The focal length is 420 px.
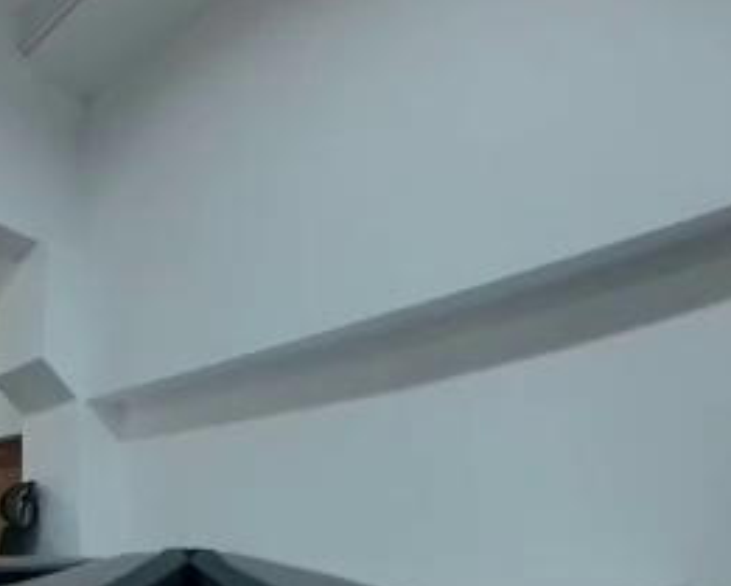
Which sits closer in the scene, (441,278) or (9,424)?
(441,278)

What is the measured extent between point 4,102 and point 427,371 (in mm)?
2006

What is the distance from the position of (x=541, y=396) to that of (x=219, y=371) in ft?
2.926

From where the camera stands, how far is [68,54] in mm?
1610

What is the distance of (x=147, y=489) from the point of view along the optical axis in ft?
4.125

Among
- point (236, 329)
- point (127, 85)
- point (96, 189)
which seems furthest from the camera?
point (127, 85)

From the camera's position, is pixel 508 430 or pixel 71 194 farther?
pixel 71 194

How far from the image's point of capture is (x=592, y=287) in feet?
3.598

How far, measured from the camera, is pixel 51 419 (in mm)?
1241

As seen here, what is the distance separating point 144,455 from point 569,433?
4.375ft

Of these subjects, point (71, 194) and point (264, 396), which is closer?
point (264, 396)

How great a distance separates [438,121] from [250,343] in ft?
2.583

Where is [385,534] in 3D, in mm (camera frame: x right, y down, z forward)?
(83, 617, 1033)

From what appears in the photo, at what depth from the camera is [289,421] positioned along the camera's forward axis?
3.958 feet

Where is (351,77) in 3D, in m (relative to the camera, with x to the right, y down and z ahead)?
(-0.014, -0.675, 1.316)

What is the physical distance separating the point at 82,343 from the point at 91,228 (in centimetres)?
52.7

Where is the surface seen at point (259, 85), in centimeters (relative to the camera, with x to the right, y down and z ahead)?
(-33.8, -75.2, 144.1)

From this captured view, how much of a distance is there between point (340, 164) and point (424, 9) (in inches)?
24.08

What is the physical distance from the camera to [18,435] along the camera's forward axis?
1417 millimetres

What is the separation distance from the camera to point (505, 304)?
1.146 meters

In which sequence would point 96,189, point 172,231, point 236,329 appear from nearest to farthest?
point 236,329 < point 172,231 < point 96,189

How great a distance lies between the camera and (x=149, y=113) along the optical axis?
5.322 feet

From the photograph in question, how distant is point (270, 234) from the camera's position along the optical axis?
1224 mm
